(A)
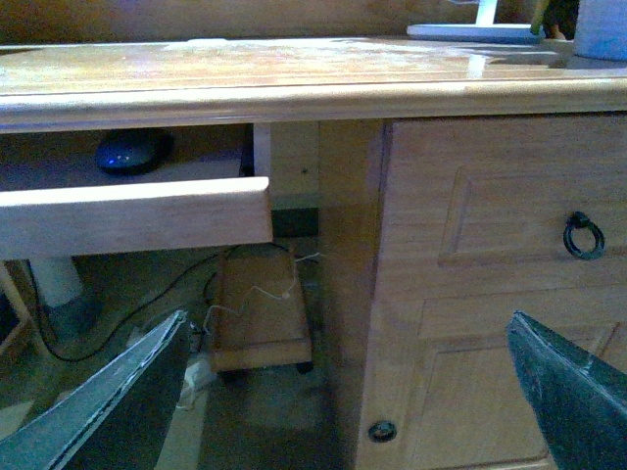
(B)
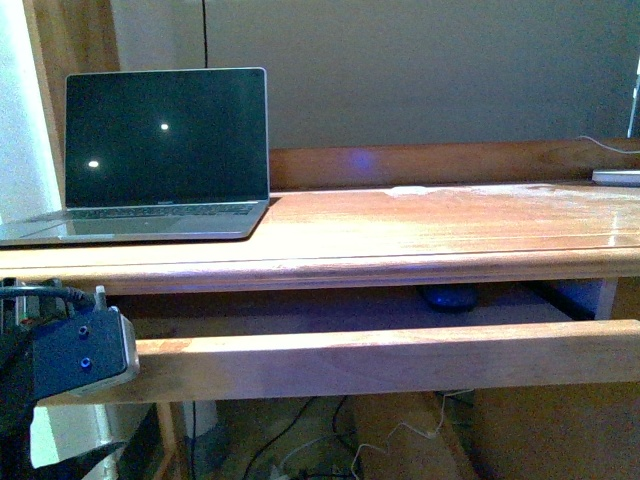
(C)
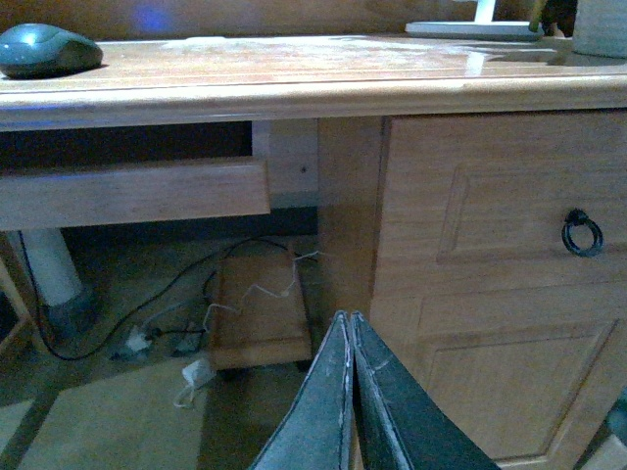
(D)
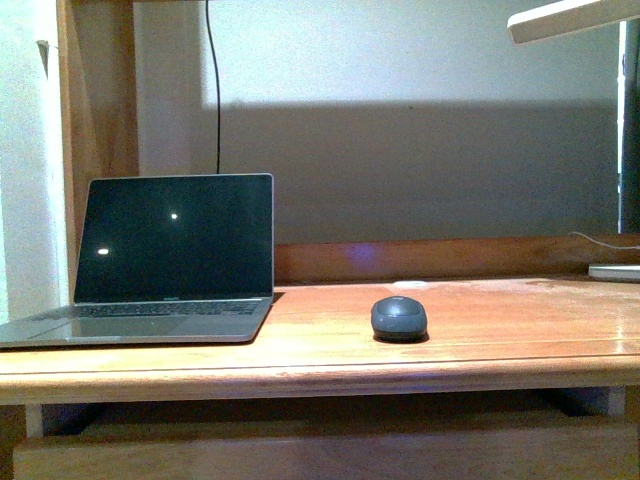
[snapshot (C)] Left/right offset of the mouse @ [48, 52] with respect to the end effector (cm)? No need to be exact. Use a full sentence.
Compared with the fingertips, the mouse @ [48, 52] sits off to the side by 23 cm to the left.

